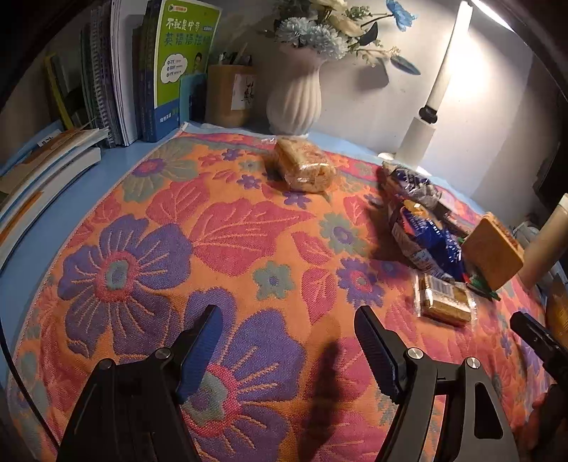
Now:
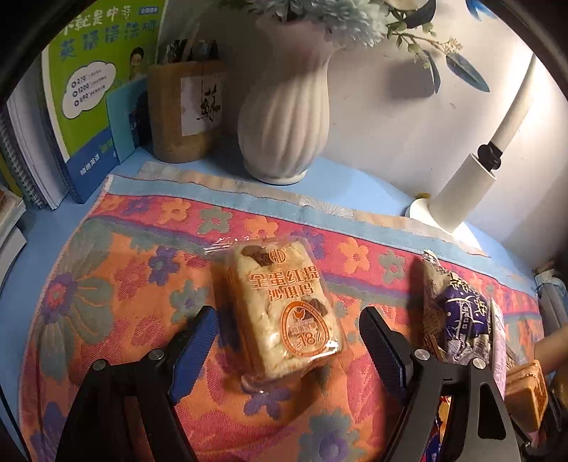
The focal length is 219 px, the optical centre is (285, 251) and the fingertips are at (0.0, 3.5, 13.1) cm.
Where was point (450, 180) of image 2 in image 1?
[405, 136]
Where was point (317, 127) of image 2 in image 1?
[314, 103]
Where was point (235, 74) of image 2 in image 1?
[262, 77]
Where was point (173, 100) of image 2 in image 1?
[228, 87]
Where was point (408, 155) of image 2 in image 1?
[377, 127]
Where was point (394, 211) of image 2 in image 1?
[368, 155]
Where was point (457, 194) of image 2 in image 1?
[409, 142]
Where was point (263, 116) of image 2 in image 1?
[284, 97]
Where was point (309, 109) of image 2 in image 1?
[310, 93]
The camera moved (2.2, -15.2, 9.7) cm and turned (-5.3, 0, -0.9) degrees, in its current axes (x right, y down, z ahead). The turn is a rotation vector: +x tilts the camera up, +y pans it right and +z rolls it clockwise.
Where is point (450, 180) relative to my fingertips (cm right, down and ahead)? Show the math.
In image 1: (405, 136)
Lens distortion: too large to triangulate
Depth by eye ≈ 20.4 cm
Right of the camera ≈ 20.5 cm
Down from the camera ≈ -8.8 cm
Offset = (right, down, depth) - fingertips = (20.5, -8.8, 20.4) - (0.0, 3.5, 13.1) = (20.5, -12.3, 7.3) cm
Would closing now pinch that exact spot? no
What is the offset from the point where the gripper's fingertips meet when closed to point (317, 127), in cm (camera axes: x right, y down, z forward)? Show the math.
In image 1: (314, 103)
Lens distortion: too large to triangulate
Depth by eye ≈ 17.6 cm
Right of the camera ≈ 3.0 cm
Down from the camera ≈ -11.4 cm
Offset = (right, down, depth) - fingertips = (3.0, -11.4, 17.6) - (0.0, 3.5, 13.1) = (3.0, -14.9, 4.5) cm
Would closing now pinch that exact spot? no
